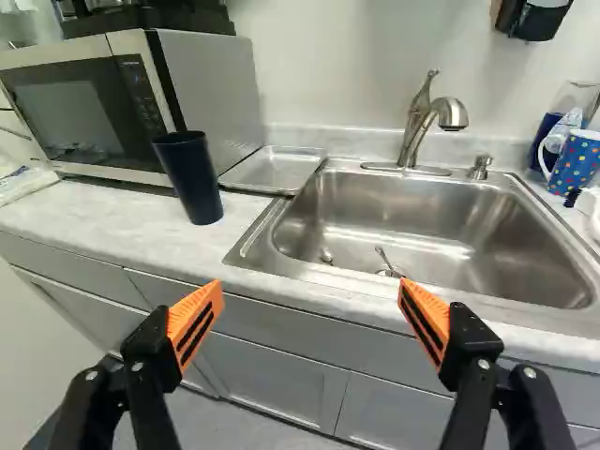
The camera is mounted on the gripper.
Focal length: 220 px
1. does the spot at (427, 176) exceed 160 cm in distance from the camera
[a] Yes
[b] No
[b] No
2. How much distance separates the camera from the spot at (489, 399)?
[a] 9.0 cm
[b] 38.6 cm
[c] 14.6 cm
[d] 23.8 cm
[a] 9.0 cm
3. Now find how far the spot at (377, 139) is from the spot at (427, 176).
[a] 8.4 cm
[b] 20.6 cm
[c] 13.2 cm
[b] 20.6 cm
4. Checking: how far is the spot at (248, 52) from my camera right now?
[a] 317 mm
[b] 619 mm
[b] 619 mm
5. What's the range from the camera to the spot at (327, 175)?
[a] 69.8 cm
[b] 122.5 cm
[a] 69.8 cm
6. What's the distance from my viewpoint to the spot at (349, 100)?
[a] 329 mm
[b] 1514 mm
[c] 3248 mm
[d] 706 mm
[d] 706 mm
